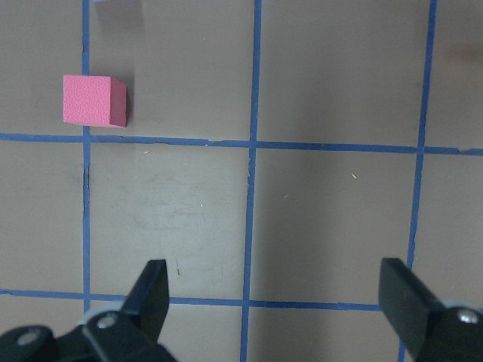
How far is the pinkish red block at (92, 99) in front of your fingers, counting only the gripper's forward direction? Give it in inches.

approx. 12 in

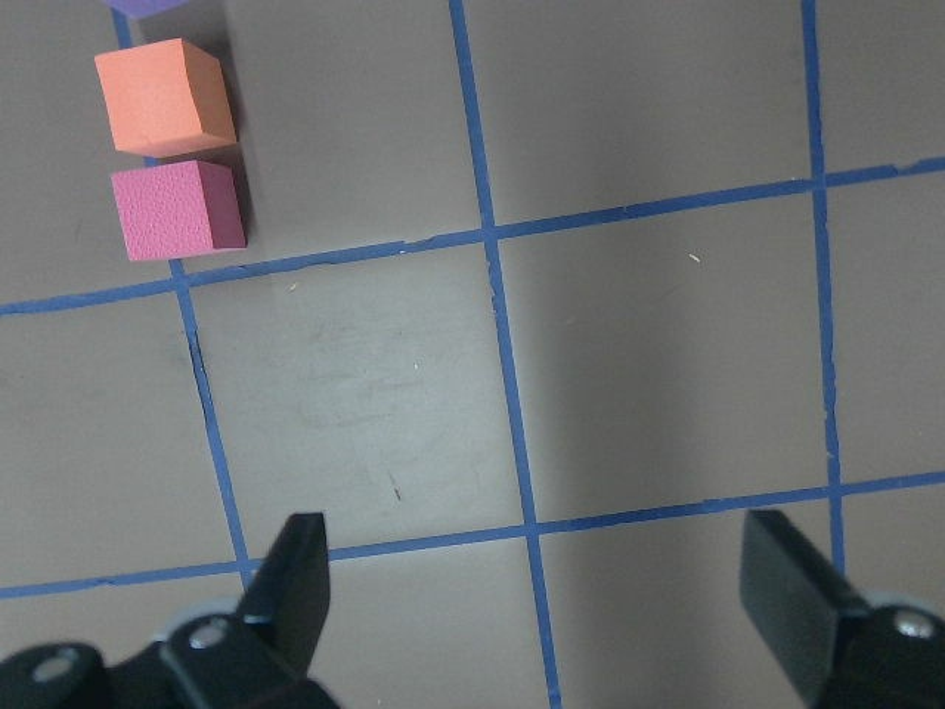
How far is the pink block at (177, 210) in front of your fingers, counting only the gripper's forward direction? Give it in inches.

approx. 12 in

